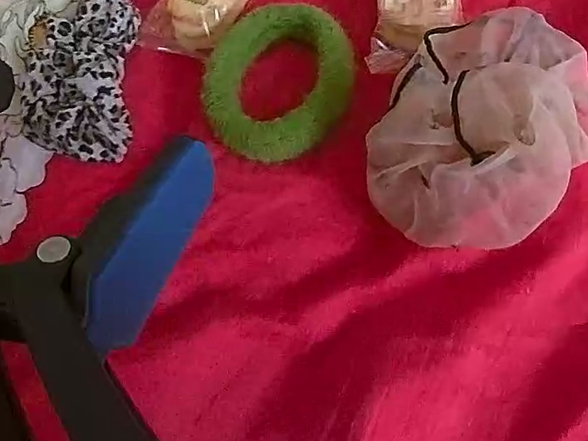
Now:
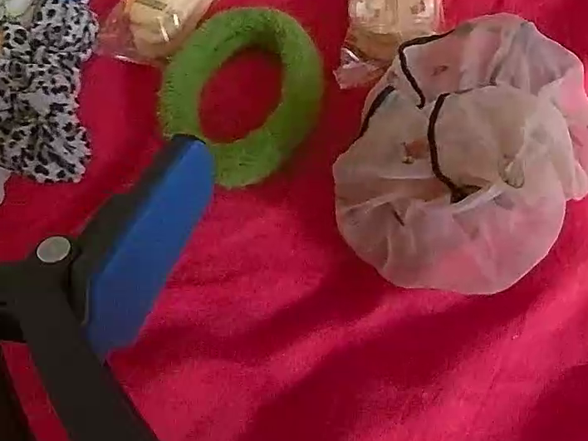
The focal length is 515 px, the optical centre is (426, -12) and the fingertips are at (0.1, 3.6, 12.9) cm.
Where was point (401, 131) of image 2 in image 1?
[428, 100]
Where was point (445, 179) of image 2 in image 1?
[466, 145]
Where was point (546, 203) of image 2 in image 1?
[555, 163]
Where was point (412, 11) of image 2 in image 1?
[435, 5]
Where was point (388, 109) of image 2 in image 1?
[416, 83]
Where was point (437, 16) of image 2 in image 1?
[456, 10]
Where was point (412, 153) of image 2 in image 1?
[438, 120]
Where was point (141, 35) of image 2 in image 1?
[182, 28]
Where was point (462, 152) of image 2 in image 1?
[481, 119]
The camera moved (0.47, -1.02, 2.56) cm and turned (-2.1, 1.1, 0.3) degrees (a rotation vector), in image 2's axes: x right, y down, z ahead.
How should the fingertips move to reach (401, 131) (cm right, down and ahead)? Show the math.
Match in image 1: (428, 100)
Lens distortion: small
Without the rotation = (428, 100) rotated by (2.1, -1.1, -0.3) degrees = (419, 80)
Shift in y = 80 − 131 = -51 px
Pixels from centre = 80 − (-12) = 92 px
Depth = (focal length × move down − pixels from centre × move ahead) ÷ shift = (515 × (-1.02) − 92 × 2.56) ÷ (-51) = (-525.3 − 235.52) ÷ (-51) = -760.82 ÷ (-51) = 14.9 cm
Right of the camera ≈ -0.8 cm
Down from the camera ≈ 4.3 cm
From the fingertips = (right, down, depth) − fingertips = (-0.8, 4.3, 14.9) − (0.1, 3.6, 12.9) = (-0.9, 0.7, 2.0) cm
If I closed now, would that point be between the fingertips? no
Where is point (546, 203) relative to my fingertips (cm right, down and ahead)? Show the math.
Match in image 1: (555, 163)
Lens distortion: too large to triangulate
Estimated depth ≈ 14.0 cm
Right of the camera ≈ 3.5 cm
Down from the camera ≈ 6.3 cm
From the fingertips = (right, down, depth) − fingertips = (3.5, 6.3, 14.0) − (0.1, 3.6, 12.9) = (3.4, 2.7, 1.1) cm
If I closed now, would that point be between the fingertips? no
